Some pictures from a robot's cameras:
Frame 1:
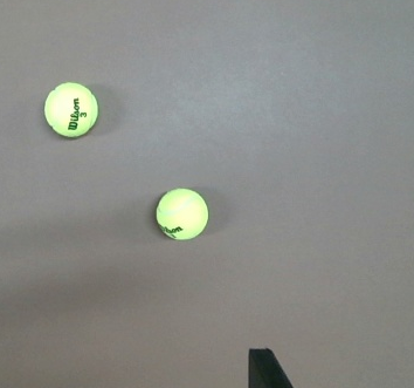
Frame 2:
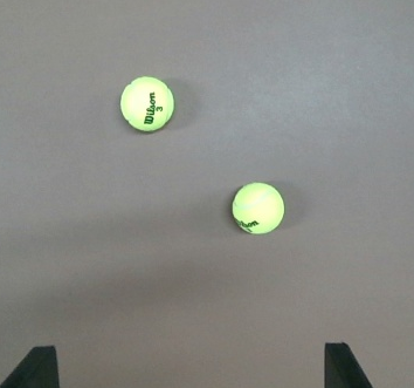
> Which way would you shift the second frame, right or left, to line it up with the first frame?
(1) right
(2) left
2
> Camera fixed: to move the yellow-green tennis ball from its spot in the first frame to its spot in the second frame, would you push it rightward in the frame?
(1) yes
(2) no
1
